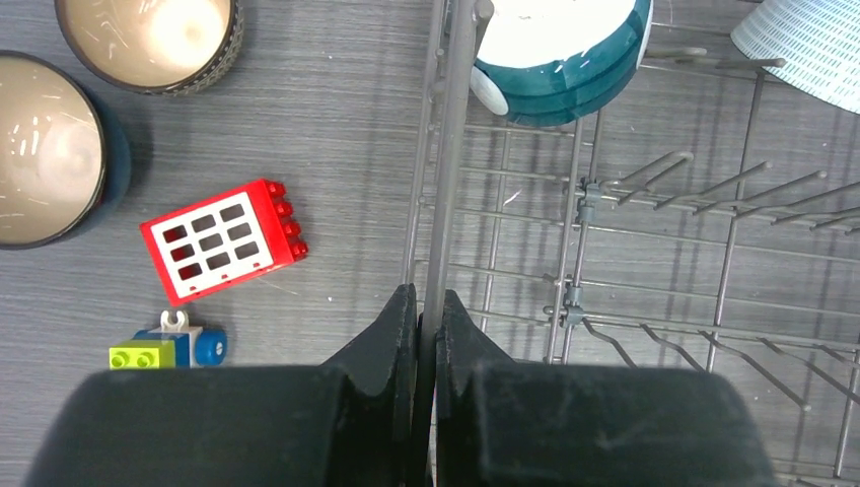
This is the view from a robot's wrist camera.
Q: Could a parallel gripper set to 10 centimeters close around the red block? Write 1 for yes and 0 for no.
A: 1
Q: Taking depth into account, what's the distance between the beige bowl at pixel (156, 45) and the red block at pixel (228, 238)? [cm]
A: About 15.4 centimeters apart.
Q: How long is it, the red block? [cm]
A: Estimated 10.1 centimeters.
